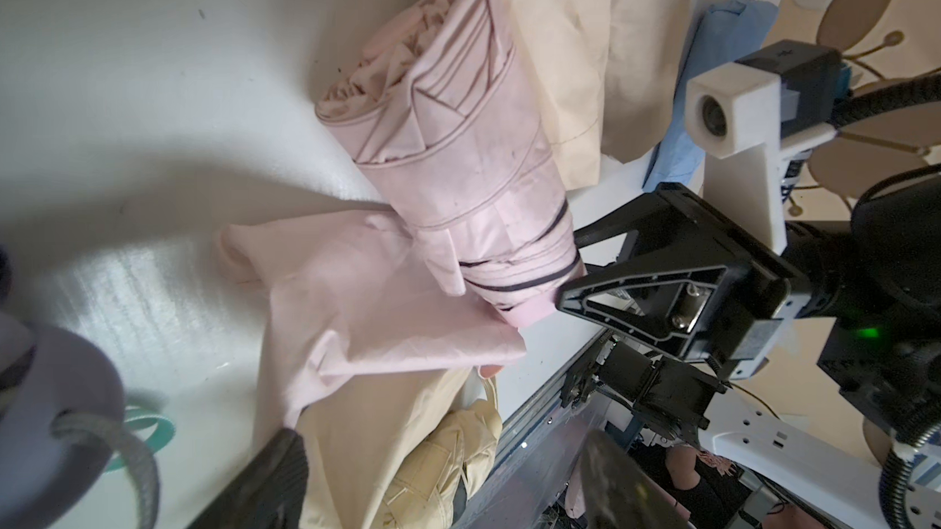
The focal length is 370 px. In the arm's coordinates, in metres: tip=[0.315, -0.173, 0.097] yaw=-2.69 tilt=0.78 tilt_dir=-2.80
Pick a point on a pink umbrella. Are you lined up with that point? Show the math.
Pink umbrella: at (466, 152)
Going straight down, the gripper lands at: (363, 364)
Offset right in the image ≈ 0.040 m
Offset up in the image ≈ 0.055 m
Image right, in the arm's axes = (cos(yaw), sin(yaw)) = (cos(-2.69), sin(-2.69)) = (-0.900, -0.436)
Image up, in the arm's axes = (-sin(yaw), cos(yaw)) = (0.436, -0.900)
Move = offset right * image right + offset up * image up = 0.040 * (-0.900, -0.436) + 0.055 * (0.436, -0.900) = (-0.012, -0.067) m
Target = tip + move = (0.315, -0.173) + (-0.012, -0.067) = (0.303, -0.240) m
Distance to move = sqrt((-0.012)^2 + (-0.067)^2) = 0.068 m
Lined up (within 0.02 m)? 0.068 >= 0.02, so no
